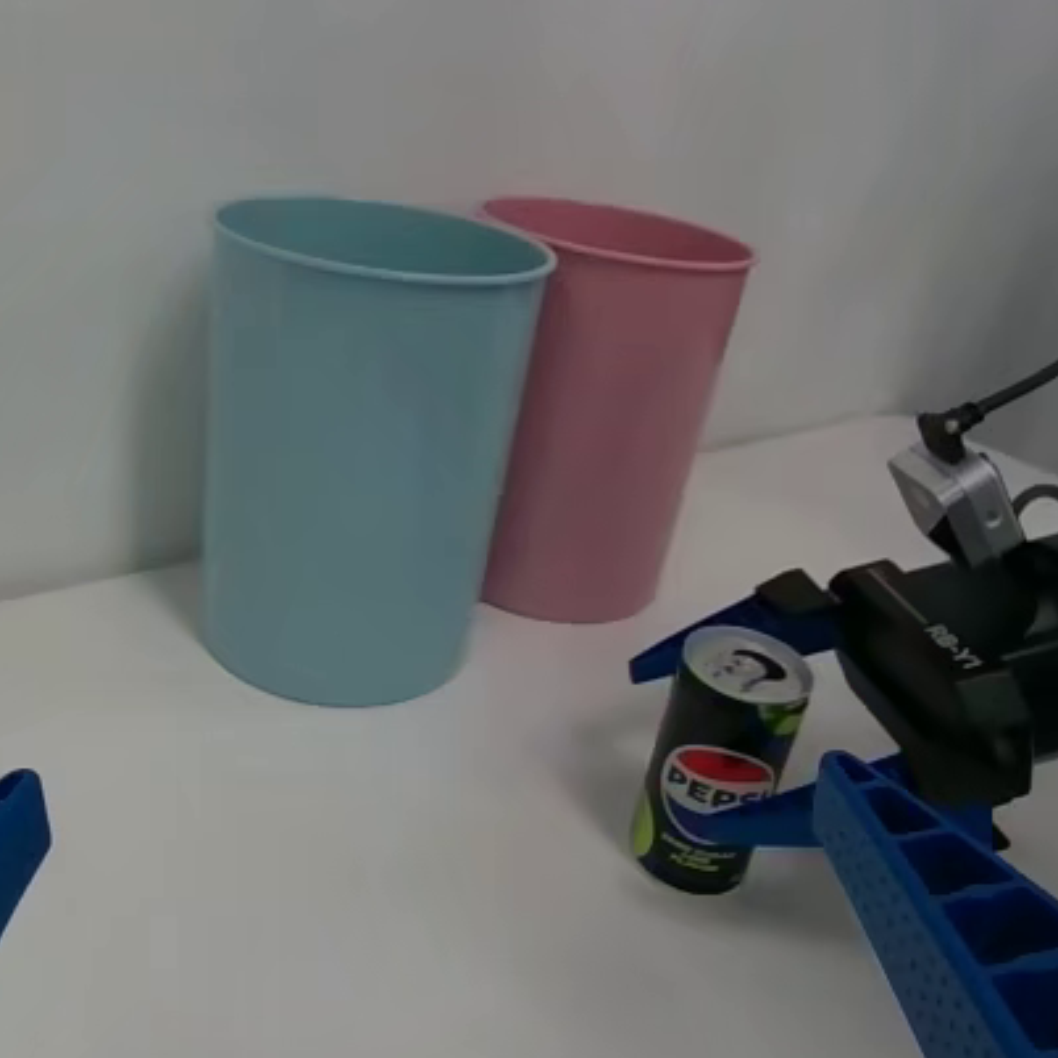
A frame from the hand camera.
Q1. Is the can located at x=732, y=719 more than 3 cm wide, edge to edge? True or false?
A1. true

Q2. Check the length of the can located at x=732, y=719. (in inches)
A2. 4.3

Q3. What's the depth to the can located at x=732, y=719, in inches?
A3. 15.2

